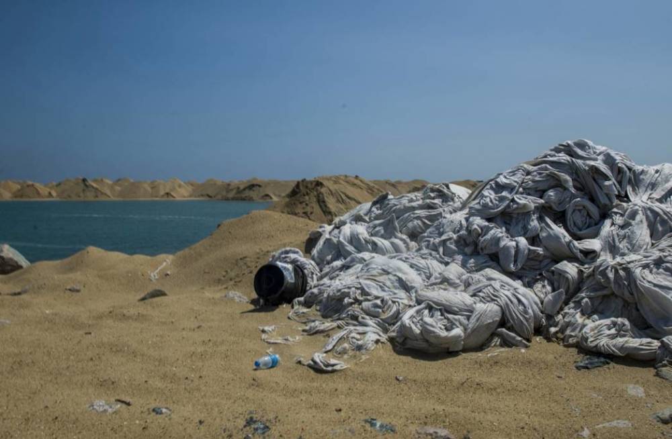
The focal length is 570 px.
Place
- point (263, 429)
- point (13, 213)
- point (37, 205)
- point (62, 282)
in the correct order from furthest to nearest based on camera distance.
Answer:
point (37, 205), point (13, 213), point (62, 282), point (263, 429)

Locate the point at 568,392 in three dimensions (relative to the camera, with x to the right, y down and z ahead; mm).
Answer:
(1902, 1413, 4617)

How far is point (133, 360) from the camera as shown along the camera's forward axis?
5379mm

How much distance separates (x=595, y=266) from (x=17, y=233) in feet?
95.0

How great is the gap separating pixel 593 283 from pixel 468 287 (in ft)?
4.23

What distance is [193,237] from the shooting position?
83.9 ft

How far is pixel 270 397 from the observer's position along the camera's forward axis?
459cm

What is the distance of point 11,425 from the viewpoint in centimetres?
399

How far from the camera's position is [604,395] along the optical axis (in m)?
4.54

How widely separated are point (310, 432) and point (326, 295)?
9.90 feet

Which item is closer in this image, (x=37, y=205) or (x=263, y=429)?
(x=263, y=429)

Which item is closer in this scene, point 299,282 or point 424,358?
point 424,358

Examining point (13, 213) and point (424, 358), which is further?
point (13, 213)

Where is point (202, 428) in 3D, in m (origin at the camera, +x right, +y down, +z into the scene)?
(-0.94, 1.48, 4.00)

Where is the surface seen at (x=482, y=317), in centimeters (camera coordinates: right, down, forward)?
(146, 97, 562)

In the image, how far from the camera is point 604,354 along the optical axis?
206 inches

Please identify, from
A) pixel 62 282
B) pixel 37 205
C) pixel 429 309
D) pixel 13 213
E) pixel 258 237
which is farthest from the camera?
pixel 37 205

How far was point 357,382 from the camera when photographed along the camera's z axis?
4938 millimetres

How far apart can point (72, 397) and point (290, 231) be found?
23.9 ft

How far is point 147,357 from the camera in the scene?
17.8 ft

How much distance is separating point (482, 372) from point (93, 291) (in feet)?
22.1

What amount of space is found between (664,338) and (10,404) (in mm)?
5496

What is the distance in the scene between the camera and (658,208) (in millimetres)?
6566
